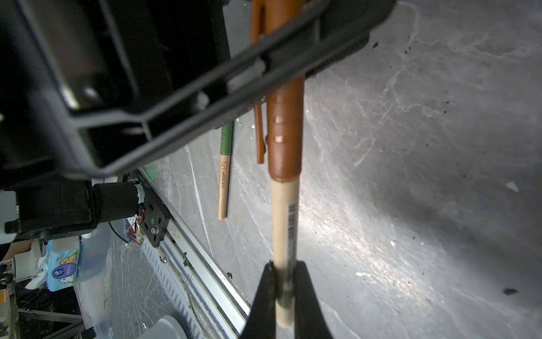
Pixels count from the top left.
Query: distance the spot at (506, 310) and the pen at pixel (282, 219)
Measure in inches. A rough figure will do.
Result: Approx. 6 inches.
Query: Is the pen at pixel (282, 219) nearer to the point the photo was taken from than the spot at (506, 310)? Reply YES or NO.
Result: YES.
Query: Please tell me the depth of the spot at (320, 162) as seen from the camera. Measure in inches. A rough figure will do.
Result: Approx. 7 inches.
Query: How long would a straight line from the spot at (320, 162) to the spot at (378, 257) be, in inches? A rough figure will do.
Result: Approx. 3 inches.
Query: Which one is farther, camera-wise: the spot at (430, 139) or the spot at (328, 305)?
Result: The spot at (328, 305).
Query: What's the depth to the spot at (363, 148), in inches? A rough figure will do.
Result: Approx. 6 inches.
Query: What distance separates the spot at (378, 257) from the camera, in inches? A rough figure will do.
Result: Approx. 6 inches.
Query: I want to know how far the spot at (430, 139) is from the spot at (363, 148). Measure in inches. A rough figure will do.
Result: Approx. 2 inches.
